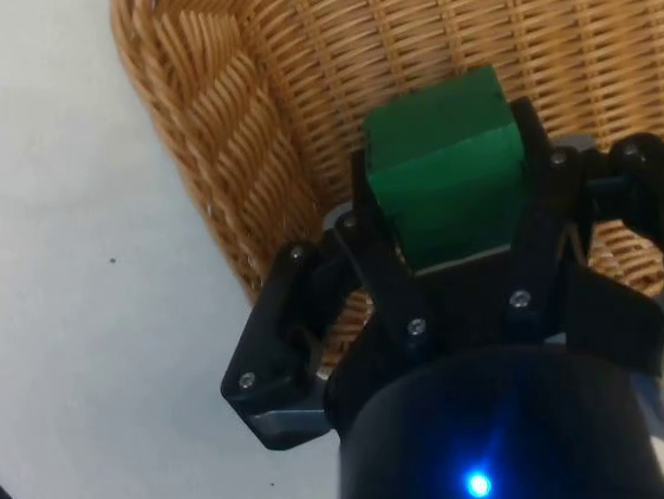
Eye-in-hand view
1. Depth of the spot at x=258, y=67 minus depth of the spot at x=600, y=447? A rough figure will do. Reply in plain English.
by 20 cm
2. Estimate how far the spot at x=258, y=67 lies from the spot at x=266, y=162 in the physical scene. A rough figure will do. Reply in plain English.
Best guess: 4 cm.
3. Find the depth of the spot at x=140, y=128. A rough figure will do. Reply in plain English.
Depth: 33 cm.
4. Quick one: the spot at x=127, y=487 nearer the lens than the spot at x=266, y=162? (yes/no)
no
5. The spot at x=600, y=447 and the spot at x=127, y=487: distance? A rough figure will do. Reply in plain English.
I'd say 43 cm.
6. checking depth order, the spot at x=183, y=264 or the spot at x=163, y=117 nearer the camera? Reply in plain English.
Going with the spot at x=163, y=117.
